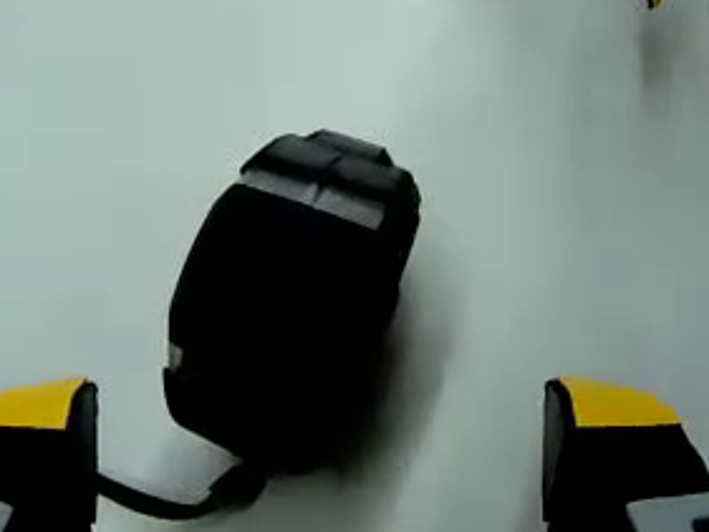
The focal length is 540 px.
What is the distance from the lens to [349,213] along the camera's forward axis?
109mm

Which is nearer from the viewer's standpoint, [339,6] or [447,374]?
[447,374]

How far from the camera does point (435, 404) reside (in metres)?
0.178

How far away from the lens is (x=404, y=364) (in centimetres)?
18.4

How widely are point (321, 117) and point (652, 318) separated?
0.570 ft

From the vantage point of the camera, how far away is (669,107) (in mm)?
259

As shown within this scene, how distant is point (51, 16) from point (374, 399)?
0.949 feet

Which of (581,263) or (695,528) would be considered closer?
(695,528)

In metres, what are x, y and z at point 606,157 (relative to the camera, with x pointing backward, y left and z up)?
(-0.238, -0.124, 0.048)

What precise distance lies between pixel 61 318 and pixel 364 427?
11.9cm

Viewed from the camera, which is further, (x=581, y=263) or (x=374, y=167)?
(x=581, y=263)

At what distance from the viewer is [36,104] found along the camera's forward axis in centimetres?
23.2

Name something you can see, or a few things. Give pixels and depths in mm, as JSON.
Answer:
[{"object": "tape measure", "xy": [293, 323], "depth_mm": 105}]

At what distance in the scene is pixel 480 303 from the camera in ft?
0.648

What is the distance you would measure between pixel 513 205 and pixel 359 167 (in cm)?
12.2

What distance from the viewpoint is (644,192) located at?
229 mm

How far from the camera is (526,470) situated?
0.168 m

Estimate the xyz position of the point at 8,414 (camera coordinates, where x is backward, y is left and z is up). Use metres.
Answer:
(-0.089, 0.068, -0.034)
